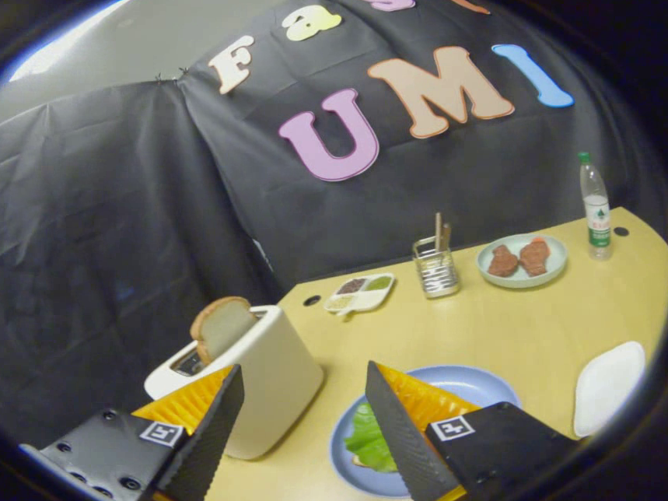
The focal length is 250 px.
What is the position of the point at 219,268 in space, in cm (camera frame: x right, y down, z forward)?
(-43.3, 7.2, 89.9)

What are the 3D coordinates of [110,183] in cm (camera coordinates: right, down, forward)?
(-76.4, -29.3, 60.4)

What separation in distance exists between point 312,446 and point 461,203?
80.6cm

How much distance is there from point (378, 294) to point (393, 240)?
323 mm

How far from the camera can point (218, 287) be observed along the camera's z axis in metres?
0.871

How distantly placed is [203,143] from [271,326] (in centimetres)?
107.3

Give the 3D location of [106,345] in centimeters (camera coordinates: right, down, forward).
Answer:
(-67.0, 31.2, 47.5)

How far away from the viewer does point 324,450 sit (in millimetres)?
225

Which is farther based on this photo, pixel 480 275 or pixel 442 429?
pixel 480 275

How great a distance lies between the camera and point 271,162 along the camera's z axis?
3.003ft

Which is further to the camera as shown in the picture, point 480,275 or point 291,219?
point 291,219

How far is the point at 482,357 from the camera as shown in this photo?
29.6 centimetres

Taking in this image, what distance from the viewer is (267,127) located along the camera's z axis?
86.6 centimetres

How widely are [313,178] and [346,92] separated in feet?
1.254

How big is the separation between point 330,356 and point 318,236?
0.595 m

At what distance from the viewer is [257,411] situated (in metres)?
0.240

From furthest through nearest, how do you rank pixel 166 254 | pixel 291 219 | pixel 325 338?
pixel 291 219, pixel 166 254, pixel 325 338

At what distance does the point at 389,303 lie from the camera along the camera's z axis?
57.5 cm

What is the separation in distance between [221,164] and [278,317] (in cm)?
93.3

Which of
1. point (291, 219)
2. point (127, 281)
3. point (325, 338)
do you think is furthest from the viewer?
point (291, 219)

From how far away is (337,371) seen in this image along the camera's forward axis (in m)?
0.393

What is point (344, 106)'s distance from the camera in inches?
28.92

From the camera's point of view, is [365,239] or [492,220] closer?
[492,220]
